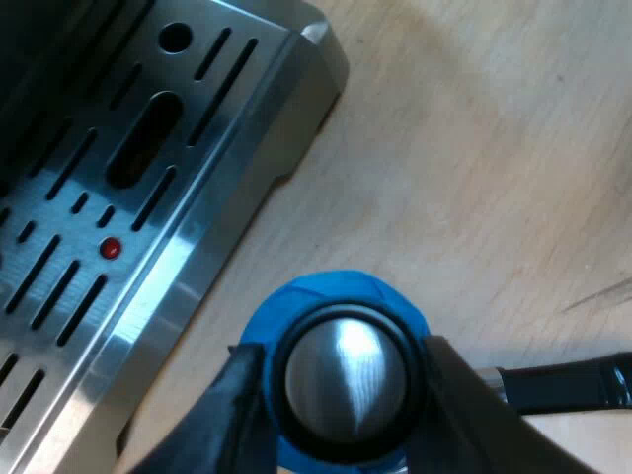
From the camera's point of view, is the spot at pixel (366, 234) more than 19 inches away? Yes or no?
No.
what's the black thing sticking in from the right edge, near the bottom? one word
handle
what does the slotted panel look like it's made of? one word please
metal
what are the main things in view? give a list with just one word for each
machine, gripper, knob, handle, table
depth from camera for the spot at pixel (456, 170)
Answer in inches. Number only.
13.1
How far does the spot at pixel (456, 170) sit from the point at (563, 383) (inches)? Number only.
5.0
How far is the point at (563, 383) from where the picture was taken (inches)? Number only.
10.5
